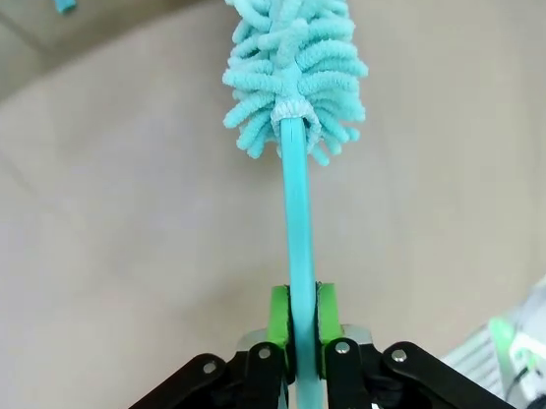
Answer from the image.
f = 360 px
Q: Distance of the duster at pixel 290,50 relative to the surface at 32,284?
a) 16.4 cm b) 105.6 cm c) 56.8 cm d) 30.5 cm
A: d
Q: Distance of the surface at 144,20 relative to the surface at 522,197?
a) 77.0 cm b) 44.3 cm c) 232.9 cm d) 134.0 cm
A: b
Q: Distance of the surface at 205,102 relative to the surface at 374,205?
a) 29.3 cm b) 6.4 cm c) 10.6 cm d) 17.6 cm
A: d
